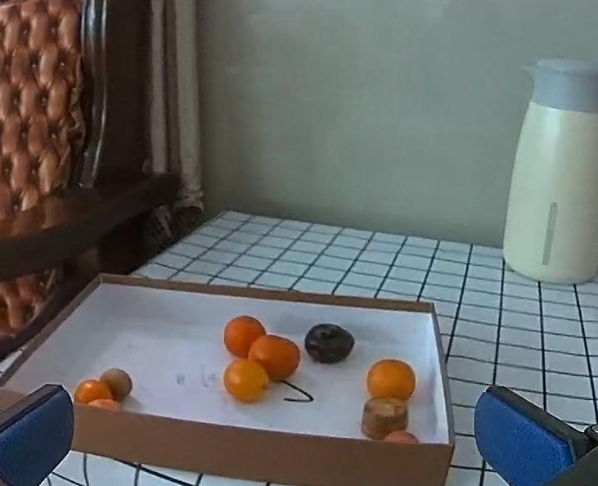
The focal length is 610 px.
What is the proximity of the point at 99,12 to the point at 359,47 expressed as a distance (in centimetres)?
37.6

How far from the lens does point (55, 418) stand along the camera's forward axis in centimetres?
12.2

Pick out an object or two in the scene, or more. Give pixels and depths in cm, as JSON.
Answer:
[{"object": "dark purple fruit", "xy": [329, 342], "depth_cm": 54.2}, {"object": "cream thermos jug", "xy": [562, 173], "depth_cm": 68.4}, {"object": "small brown fruit", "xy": [114, 381], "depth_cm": 47.2}, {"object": "shallow brown cardboard tray", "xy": [243, 452], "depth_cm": 39.1}, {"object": "cut brownish fruit", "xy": [384, 417], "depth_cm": 43.8}]

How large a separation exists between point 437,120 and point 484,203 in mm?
138

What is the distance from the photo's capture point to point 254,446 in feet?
1.272

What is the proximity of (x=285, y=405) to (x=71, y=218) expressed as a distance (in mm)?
377

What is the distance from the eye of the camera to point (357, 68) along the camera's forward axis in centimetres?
86.8

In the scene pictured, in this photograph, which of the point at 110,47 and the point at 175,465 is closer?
the point at 175,465

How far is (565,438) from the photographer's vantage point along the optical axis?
0.336 ft

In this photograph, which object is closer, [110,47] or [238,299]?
[238,299]

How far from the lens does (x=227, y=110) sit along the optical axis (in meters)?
0.955

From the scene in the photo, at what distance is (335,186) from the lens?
3.061ft

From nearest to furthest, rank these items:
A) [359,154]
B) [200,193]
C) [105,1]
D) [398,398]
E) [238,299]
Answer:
1. [398,398]
2. [238,299]
3. [105,1]
4. [359,154]
5. [200,193]

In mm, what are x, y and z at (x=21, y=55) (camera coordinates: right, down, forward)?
(-417, -285, 828)

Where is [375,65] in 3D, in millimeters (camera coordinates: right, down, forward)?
(112, -257, 858)

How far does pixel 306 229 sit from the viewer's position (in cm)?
90.0

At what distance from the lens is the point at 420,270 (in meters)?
0.765

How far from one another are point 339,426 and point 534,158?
0.431 metres
